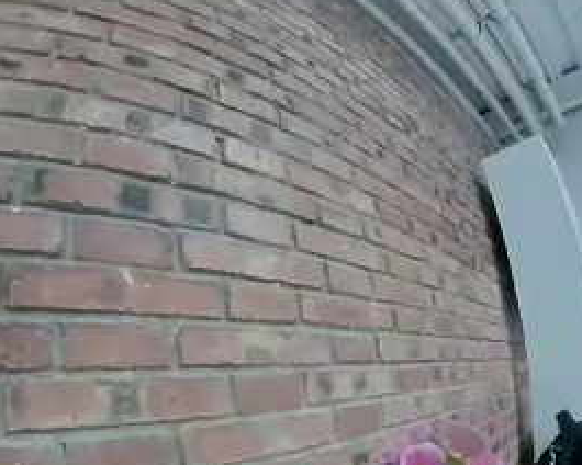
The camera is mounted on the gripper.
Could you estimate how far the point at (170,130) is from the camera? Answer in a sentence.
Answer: The point at (170,130) is at a depth of 18.2 in.
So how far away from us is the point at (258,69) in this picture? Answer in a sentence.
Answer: Along the camera's viewing axis, the point at (258,69) is 26.0 in out.
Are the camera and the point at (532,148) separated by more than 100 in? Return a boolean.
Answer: False
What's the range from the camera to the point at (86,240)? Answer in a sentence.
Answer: From where the picture was taken, the point at (86,240) is about 12.9 in away.
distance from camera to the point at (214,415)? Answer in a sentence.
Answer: The distance between the camera and the point at (214,415) comes out to 12.7 in.
